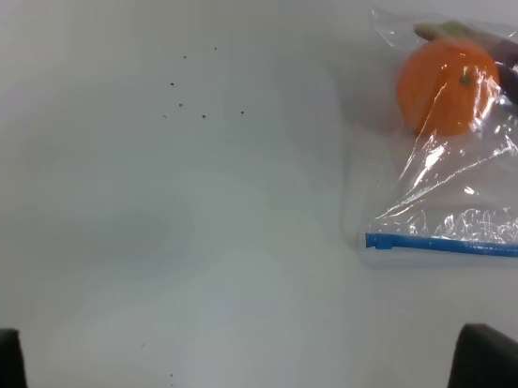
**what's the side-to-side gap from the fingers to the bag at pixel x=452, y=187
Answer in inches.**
7.6 inches right.

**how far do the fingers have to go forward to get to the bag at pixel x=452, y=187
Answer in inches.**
14.0 inches.

